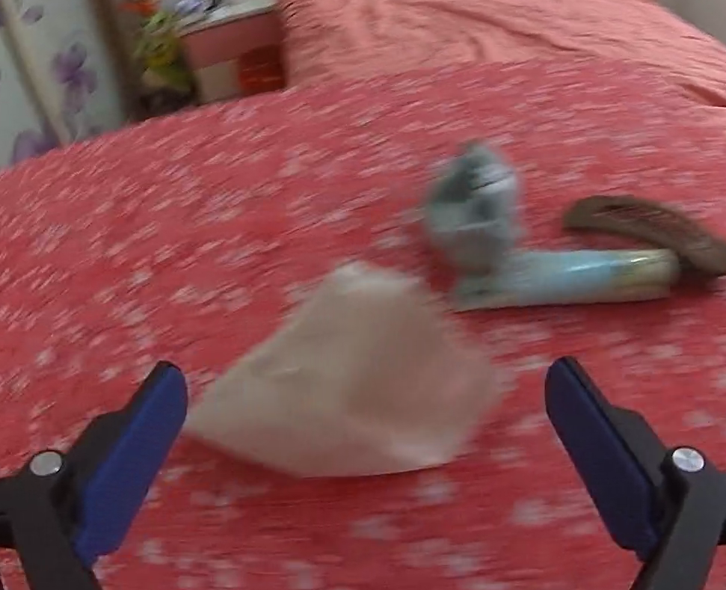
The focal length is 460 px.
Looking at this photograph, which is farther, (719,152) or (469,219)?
(719,152)

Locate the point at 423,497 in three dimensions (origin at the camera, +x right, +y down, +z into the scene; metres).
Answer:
(0.022, 0.075, 0.158)

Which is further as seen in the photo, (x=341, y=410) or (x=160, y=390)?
(x=341, y=410)

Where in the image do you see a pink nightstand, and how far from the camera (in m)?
[229,40], 1.587 m

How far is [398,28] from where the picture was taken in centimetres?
111.5

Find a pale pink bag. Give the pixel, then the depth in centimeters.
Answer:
(348, 392), 14.0 centimeters

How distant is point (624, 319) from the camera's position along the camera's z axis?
0.632 ft

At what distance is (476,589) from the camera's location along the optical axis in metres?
0.133

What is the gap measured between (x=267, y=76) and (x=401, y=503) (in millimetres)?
1731

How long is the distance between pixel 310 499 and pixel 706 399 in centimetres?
17.4

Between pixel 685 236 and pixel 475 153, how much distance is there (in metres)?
0.121

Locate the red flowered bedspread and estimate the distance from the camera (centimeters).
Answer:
(71, 280), 25.3 centimeters

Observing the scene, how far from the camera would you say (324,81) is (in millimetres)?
988

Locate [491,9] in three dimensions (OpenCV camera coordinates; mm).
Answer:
(410, -891, 1206)

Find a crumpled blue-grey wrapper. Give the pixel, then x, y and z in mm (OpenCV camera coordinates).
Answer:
(472,204), at (51, -42, 208)

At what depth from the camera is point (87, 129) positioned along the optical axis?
148.8 centimetres

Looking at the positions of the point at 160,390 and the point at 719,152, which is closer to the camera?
the point at 160,390

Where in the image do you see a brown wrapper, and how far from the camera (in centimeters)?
[656,226], 19.9 centimeters

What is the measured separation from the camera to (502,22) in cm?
113.0

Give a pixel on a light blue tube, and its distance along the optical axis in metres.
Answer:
[564,280], 0.195 metres

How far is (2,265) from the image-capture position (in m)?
0.273

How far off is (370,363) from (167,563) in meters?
0.117

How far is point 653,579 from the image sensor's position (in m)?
0.044
